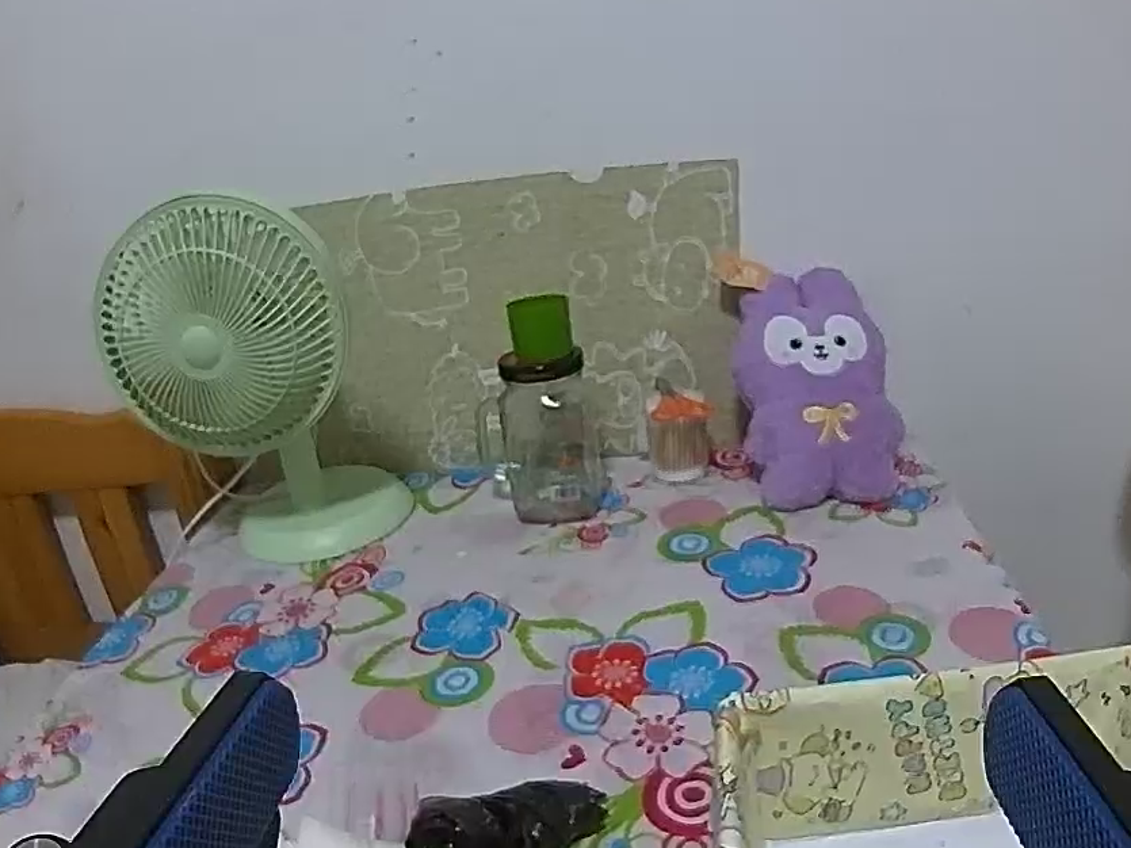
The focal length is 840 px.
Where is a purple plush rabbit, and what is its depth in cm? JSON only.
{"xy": [807, 363], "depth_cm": 69.5}
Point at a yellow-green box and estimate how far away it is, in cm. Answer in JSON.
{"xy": [867, 755], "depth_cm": 33.2}
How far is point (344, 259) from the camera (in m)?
0.77
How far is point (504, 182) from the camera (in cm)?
74.4
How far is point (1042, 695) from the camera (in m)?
0.10
